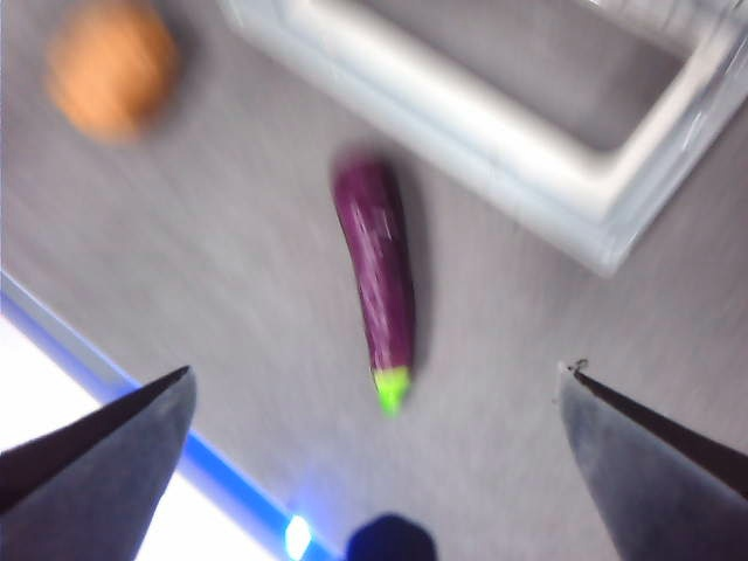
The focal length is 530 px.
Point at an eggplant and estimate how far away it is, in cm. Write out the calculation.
Location: (365, 184)
Edges: (357, 153), (408, 388)
Span in pixels = √((408 − 357)² + (388 − 153)²) = 240 px
Physical span ≈ 16.1 cm
Depth = focal length × physical span / span in pixels = 530 × 16.1 / 240 = 35.6 cm
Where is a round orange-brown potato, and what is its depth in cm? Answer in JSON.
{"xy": [112, 59], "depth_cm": 33.6}
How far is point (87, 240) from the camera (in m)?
0.395
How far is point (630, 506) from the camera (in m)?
0.101
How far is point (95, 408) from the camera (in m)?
0.394
